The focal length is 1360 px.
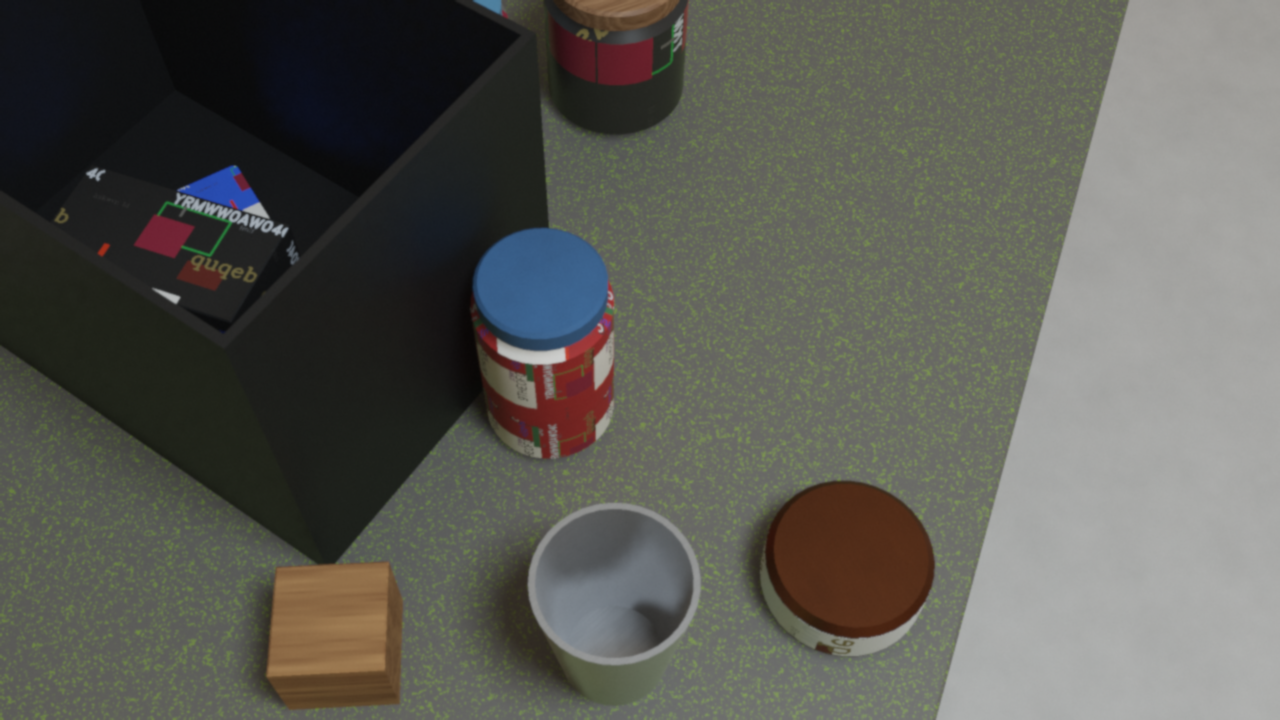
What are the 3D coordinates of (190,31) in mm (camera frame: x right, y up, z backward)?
(-263, 192, -792)

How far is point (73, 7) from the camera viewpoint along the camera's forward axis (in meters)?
0.761

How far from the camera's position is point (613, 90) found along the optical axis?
81.6cm

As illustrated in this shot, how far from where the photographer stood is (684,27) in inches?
31.99

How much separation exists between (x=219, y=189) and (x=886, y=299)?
408 millimetres

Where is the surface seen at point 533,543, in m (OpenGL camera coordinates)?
(-0.056, -0.096, -0.713)

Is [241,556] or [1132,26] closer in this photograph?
[241,556]

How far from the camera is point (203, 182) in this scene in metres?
0.828

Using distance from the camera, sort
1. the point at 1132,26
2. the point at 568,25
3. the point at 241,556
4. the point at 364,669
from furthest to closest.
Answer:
the point at 1132,26, the point at 568,25, the point at 241,556, the point at 364,669

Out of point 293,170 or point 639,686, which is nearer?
point 639,686

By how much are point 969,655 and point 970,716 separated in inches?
2.45

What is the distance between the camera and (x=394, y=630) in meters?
0.659

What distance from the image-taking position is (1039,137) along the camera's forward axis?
33.98 inches

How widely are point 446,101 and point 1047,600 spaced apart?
3.142 feet

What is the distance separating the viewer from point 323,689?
64.0 centimetres

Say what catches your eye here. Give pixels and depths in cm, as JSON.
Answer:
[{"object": "jar", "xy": [545, 341], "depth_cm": 63.5}, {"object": "cup", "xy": [614, 598], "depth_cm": 68.5}]

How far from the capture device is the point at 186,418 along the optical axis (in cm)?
63.5

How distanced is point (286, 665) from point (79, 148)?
37.8cm
